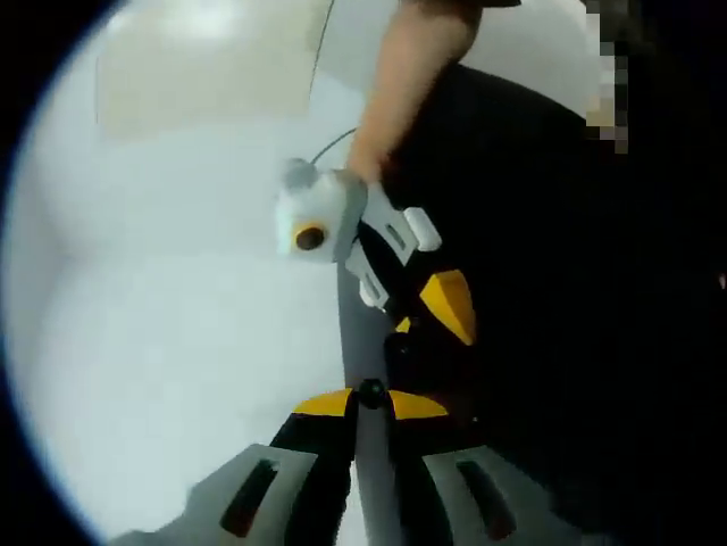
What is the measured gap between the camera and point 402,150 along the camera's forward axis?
226mm

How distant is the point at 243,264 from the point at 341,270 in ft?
1.17

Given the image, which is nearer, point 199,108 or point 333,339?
point 199,108

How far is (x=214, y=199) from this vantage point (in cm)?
57.9

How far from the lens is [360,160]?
21.2 centimetres

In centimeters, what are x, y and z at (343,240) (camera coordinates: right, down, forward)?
(-2.3, -3.5, 20.4)

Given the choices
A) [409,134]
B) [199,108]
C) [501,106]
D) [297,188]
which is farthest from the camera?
[199,108]

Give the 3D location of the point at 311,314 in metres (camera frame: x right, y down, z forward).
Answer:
(-0.185, 0.105, 0.739)

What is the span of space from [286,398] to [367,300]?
1.461ft

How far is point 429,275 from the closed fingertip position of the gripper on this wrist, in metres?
0.07

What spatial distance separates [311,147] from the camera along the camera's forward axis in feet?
1.75

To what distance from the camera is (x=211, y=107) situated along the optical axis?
0.37 metres

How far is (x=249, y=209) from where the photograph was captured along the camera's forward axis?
2.101 ft

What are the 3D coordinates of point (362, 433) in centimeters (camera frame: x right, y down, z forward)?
(-1.5, 30.6, 41.2)

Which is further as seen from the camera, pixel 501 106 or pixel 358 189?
pixel 358 189

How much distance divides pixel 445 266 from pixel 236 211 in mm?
691

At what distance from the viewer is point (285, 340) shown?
669 mm

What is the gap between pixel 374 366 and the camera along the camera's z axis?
35.9 centimetres

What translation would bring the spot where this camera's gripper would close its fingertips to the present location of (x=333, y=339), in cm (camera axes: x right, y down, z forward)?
(-11.1, 12.7, 59.0)

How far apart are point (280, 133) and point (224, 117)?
15.9 centimetres

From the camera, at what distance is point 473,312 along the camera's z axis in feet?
0.46

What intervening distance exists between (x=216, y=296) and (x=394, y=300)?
28.09 inches

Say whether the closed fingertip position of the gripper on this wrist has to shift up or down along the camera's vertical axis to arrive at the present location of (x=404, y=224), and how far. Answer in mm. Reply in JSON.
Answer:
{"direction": "up", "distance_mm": 89}

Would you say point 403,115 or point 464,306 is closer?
point 464,306

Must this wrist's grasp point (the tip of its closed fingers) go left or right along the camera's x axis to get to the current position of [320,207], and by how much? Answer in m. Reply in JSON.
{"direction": "left", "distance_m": 0.035}

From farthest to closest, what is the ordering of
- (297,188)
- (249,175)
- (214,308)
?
(214,308) → (249,175) → (297,188)

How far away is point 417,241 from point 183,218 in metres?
0.80
